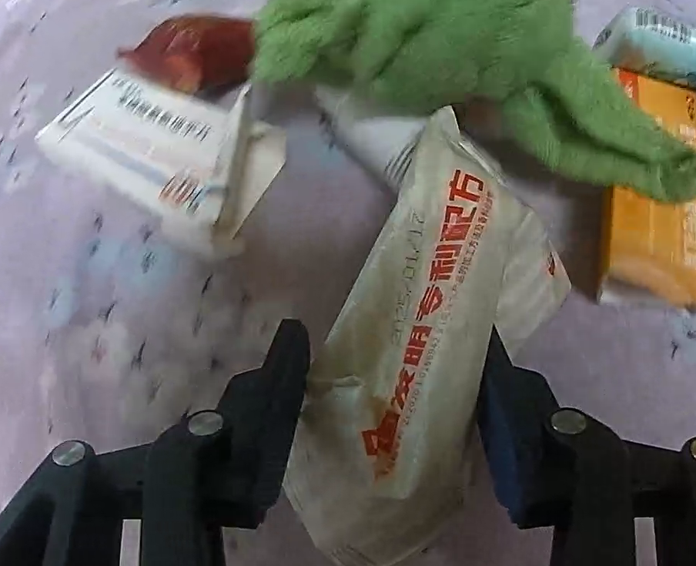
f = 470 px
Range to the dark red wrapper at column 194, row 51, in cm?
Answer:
About 16.0 centimeters from the camera.
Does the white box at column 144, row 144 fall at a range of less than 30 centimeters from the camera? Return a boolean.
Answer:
True
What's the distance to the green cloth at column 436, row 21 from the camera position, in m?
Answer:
Approximately 0.106 meters.
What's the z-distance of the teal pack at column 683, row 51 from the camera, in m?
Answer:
Its depth is about 0.138 meters.
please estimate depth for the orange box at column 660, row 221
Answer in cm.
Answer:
The camera is 13.4 centimeters from the orange box at column 660, row 221.
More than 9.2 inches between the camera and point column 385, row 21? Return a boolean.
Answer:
False
